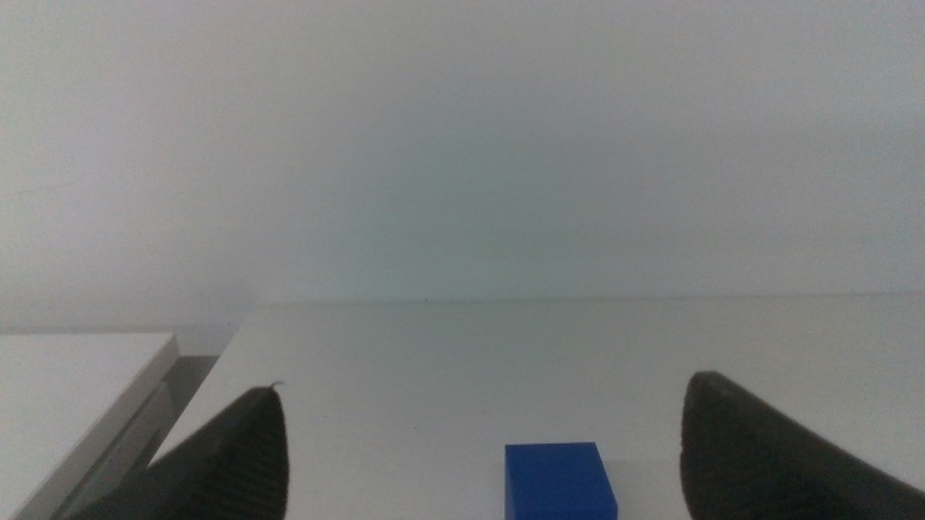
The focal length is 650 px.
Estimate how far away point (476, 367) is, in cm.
53.9
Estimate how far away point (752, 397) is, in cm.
10.4
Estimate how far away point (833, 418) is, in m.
0.466
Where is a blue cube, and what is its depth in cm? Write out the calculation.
Position in the image: (560, 481)
Edges: (505, 481), (609, 481)
Size in pixels = 609 − 505 = 104 px
True size ≈ 5.3 cm
Distance from the camera = focal length × true size ÷ size in pixels = 650 × 5.3 ÷ 104 = 33.1 cm
